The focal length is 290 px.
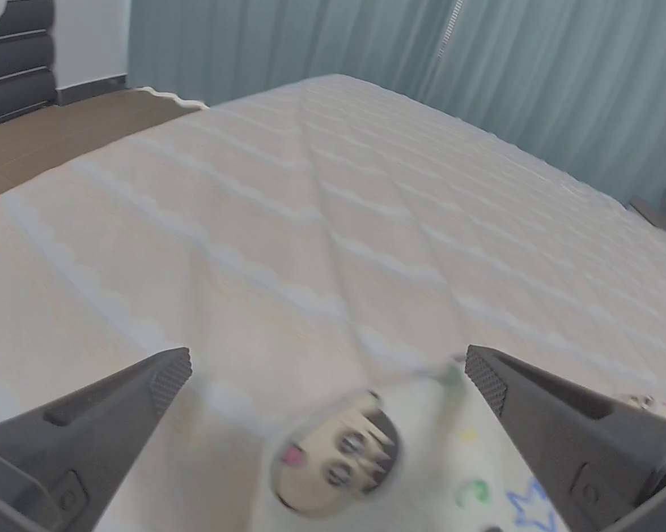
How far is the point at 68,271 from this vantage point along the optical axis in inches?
5.61

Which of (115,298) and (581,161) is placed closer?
(115,298)

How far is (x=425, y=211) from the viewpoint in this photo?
31.8 centimetres

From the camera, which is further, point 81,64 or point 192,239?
point 81,64

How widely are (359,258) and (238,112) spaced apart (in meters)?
0.319

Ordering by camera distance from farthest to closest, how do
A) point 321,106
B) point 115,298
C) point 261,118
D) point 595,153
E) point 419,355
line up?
point 595,153 → point 321,106 → point 261,118 → point 419,355 → point 115,298

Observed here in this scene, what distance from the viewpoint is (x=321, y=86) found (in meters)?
0.655

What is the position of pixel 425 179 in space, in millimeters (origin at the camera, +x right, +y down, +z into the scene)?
(131, -117, 386)

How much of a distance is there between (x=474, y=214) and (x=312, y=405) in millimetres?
310

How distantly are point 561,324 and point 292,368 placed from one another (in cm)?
25.2

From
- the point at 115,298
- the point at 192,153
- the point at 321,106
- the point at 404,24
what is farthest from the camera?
the point at 404,24

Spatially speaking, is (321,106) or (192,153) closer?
(192,153)

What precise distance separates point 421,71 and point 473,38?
0.844 feet

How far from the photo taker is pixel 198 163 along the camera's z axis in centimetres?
26.3

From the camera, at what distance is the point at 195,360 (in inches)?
5.47

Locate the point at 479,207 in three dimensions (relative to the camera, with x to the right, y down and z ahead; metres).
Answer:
(0.203, -0.075, 0.373)

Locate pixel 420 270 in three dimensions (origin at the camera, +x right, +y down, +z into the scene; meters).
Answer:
(0.071, 0.005, 0.238)

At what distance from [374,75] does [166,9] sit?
117.8 centimetres

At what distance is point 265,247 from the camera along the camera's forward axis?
20.9 cm

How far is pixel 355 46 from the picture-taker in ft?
3.285

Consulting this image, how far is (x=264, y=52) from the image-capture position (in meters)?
1.114

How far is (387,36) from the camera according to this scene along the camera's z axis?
36.94 inches

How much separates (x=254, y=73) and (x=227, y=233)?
1.372 m
